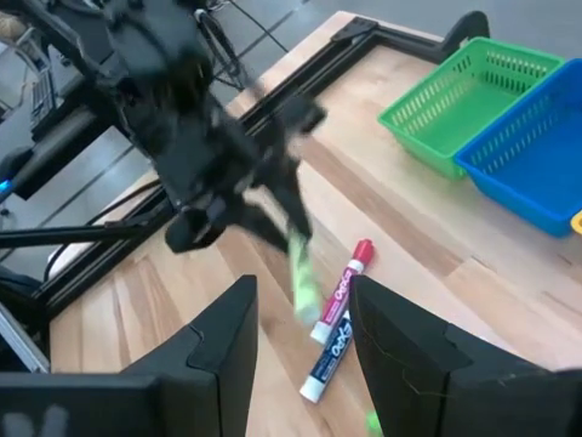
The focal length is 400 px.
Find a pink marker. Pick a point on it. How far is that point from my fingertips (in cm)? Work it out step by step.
Where the fingertips would meet: pixel (304, 287), depth ~ 10.9 cm
Pink marker: pixel (335, 307), depth ~ 39.7 cm
Ahead = object depth - fingertip depth = 39.7 - 10.9 = 28.8 cm
Right of the fingertips ~ 5.9 cm
Down from the fingertips ~ 6.9 cm
Distance = sqrt(ahead**2 + right**2 + down**2) = sqrt(28.8**2 + 5.9**2 + 6.9**2) = 30.2 cm
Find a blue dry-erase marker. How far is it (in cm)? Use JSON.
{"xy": [341, 338], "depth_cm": 37.7}
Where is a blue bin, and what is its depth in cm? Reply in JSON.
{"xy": [568, 140], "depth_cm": 38.6}
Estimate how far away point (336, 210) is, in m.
0.488
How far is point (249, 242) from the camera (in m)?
0.535
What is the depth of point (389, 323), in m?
0.077
